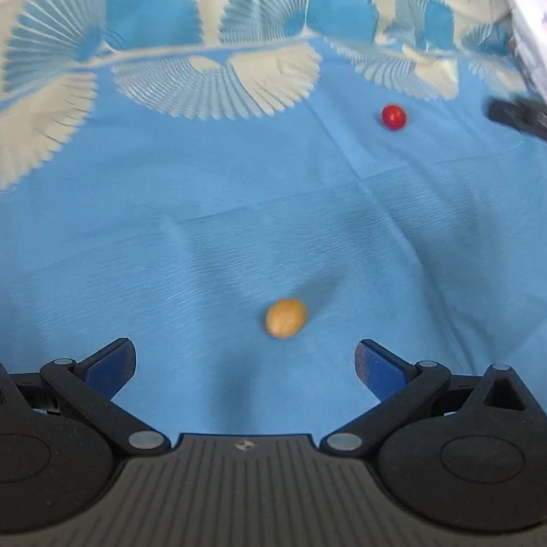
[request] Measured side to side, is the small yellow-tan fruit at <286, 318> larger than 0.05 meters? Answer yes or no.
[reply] No.
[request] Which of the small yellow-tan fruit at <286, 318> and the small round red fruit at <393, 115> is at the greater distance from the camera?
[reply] The small round red fruit.
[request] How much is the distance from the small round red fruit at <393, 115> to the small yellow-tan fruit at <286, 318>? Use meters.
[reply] ~0.268 meters.
